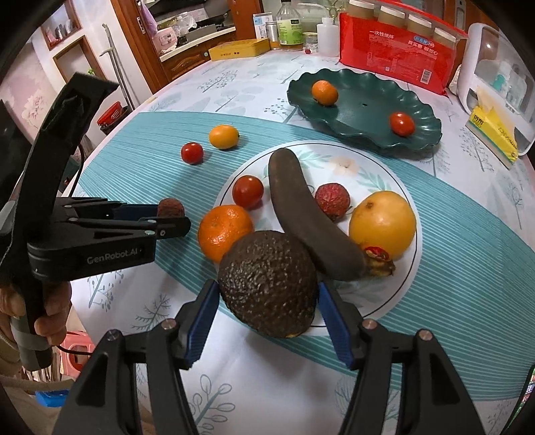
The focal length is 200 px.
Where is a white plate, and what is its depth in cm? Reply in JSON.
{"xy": [326, 162], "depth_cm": 20.6}
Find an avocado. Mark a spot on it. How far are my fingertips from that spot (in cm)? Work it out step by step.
Where the fingertips would meet: at (270, 286), depth ≈ 12.9 cm
Avocado: at (268, 278), depth ≈ 10.5 cm
Ahead = object depth - fingertip depth = 10.5 - 12.9 = -2.4 cm
Right of the fingertips ≈ -0.1 cm
Down from the fingertips ≈ -1.1 cm
Total distance = √(ahead² + right² + down²) = √((-2.4)² + (-0.1)² + (-1.1)²) = 2.6 cm
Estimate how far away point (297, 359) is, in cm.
12.7
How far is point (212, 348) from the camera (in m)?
0.137
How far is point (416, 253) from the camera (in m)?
0.148
